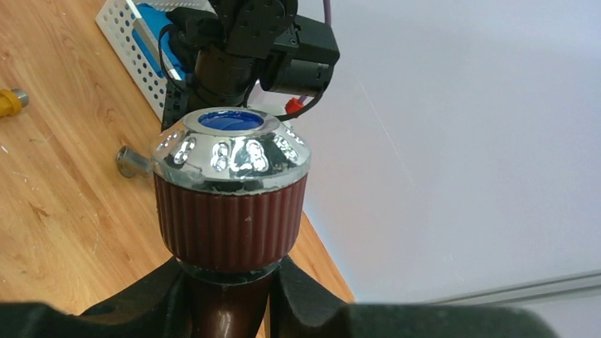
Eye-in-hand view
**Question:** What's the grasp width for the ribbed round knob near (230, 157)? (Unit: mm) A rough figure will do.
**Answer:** To grasp the ribbed round knob near (230, 157), the gripper must open about 34 millimeters.

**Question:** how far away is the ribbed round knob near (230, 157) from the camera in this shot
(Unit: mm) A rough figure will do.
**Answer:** From where the picture was taken, the ribbed round knob near (230, 157) is about 73 millimeters away.

